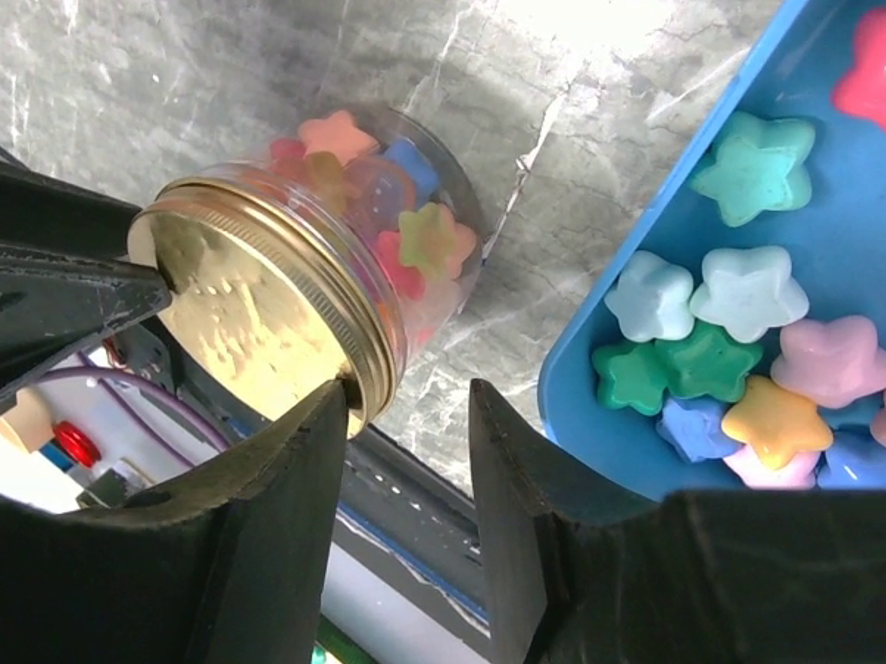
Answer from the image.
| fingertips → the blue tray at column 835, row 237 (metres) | 0.10 |
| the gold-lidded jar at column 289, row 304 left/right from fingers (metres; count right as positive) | -0.03 |
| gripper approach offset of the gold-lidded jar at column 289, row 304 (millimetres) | 9 |
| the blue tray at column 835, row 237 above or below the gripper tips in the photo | above |
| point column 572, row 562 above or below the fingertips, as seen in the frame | below |
